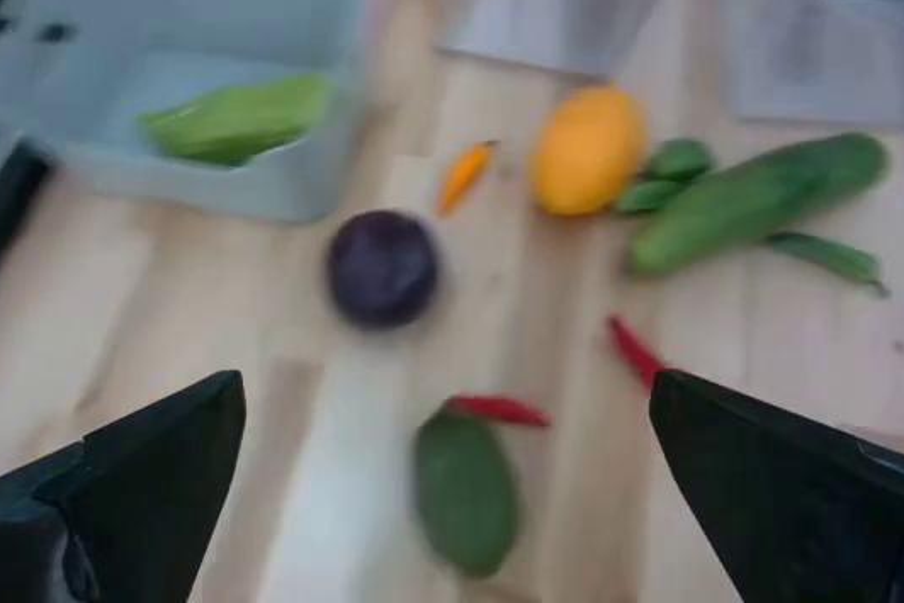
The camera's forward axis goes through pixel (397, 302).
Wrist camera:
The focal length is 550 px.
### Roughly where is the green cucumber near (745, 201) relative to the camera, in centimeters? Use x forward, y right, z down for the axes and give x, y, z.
29.1, 18.5, -5.4

